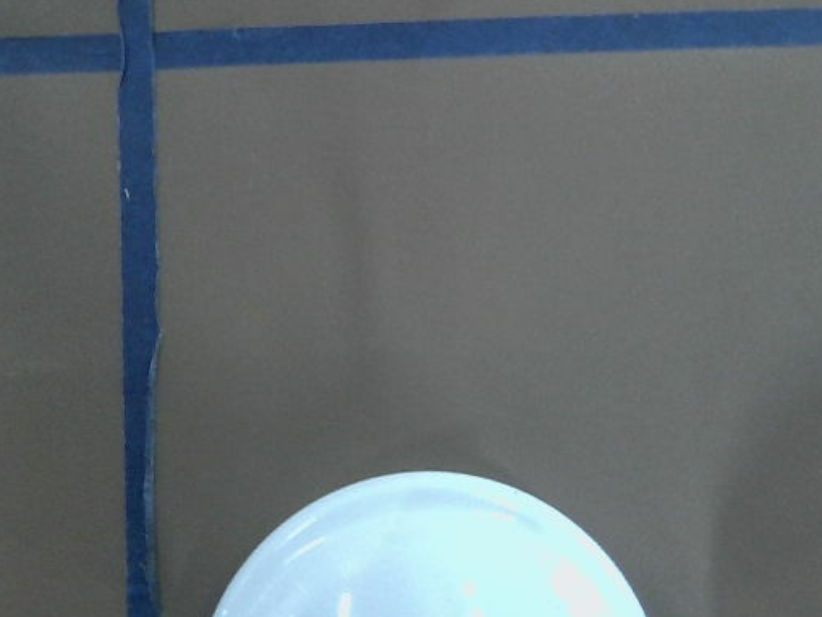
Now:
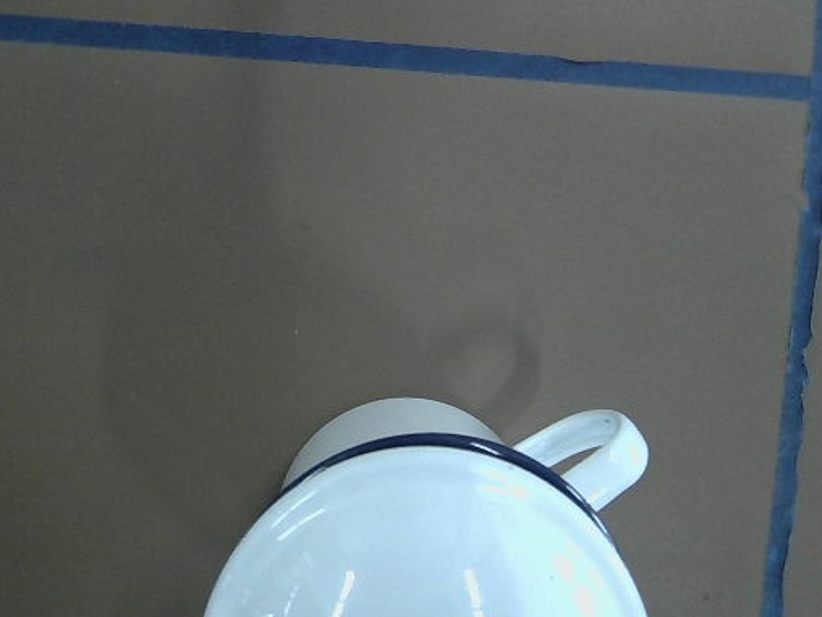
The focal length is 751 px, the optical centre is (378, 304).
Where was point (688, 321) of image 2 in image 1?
out of view
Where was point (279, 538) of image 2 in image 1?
moved
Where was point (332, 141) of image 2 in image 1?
out of view
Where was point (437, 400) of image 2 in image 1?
out of view
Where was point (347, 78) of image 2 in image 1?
out of view
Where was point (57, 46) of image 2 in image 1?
[554, 54]
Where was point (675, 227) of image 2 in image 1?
out of view
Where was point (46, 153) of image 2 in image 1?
[551, 211]
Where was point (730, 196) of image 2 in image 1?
out of view
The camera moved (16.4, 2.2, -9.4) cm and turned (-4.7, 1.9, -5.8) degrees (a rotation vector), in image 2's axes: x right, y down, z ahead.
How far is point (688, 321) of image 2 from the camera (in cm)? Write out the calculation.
In image 1: out of view, so can't triangulate
Estimated depth: about 28.9 cm
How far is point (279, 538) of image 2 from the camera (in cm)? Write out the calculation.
In image 1: it moved, so can't triangulate
Estimated depth: about 17.1 cm
